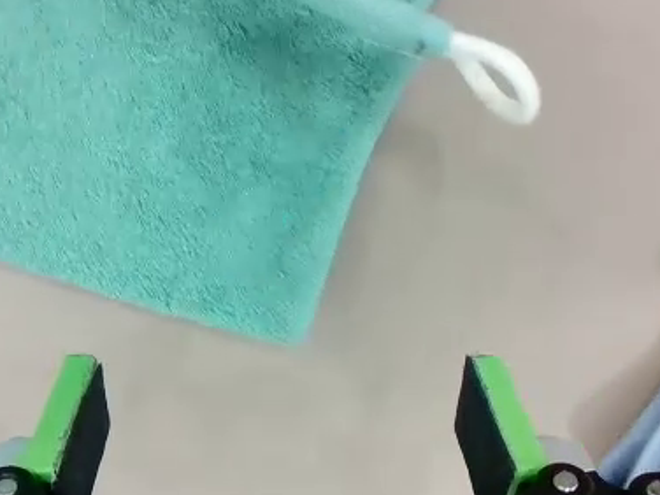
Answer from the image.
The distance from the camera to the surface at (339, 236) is 8.8 inches.
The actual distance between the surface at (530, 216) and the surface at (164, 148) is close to 5.3 inches.
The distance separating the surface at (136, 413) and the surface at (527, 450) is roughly 7.4 inches.
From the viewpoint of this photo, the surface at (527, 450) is 4.1 inches away.
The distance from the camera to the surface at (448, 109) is 8.3 inches.
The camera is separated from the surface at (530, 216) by 9.0 inches.
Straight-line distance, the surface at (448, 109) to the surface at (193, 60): 3.4 inches.
